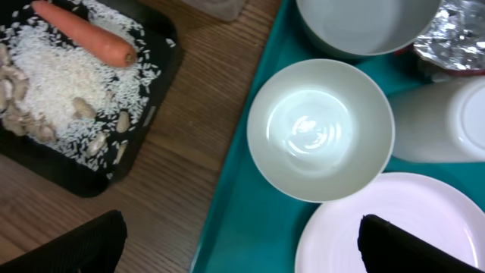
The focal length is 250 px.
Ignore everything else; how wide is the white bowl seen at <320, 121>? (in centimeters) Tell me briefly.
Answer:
Roughly 11.9 cm.
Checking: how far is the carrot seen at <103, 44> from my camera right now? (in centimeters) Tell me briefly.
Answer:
I'd say 23.6 cm.
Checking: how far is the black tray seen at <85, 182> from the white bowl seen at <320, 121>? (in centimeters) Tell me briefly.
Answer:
It's about 24.6 cm.
